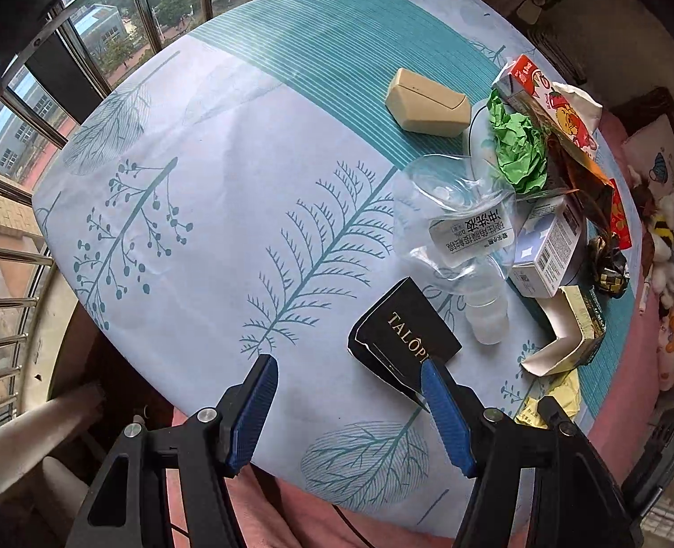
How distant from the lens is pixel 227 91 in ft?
0.485

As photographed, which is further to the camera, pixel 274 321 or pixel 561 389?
pixel 561 389

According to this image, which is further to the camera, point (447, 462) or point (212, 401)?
point (447, 462)

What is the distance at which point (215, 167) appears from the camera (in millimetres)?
143

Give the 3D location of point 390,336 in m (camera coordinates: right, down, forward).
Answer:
(0.028, 0.033, 0.140)

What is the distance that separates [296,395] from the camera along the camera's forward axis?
0.142m

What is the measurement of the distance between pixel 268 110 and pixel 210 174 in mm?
56

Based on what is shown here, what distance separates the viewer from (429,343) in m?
0.147

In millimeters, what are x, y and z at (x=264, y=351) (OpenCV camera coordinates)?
(-39, 42, 141)

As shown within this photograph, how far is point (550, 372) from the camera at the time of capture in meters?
0.148

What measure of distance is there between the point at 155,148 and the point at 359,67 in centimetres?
15.8

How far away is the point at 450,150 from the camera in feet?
0.580

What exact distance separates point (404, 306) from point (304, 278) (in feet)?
0.186

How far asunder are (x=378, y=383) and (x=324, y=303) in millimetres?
58

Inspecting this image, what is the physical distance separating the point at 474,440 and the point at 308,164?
0.157 m

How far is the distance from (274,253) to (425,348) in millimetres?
100

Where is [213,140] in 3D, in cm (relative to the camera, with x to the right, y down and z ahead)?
(-7.7, -8.4, 14.4)

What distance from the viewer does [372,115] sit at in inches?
6.54

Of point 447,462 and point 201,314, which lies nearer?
point 201,314

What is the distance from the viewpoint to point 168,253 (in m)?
0.134

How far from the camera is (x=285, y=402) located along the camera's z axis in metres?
0.140
